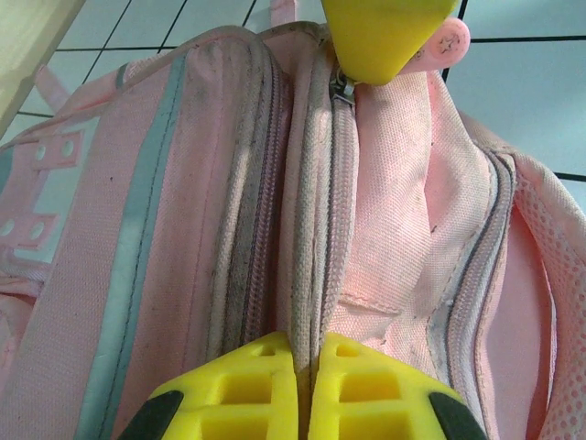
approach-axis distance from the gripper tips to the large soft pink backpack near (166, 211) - 5.1 cm.
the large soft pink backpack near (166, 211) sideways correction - Left by 4.7 cm.
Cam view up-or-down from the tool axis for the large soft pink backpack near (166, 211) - Up.
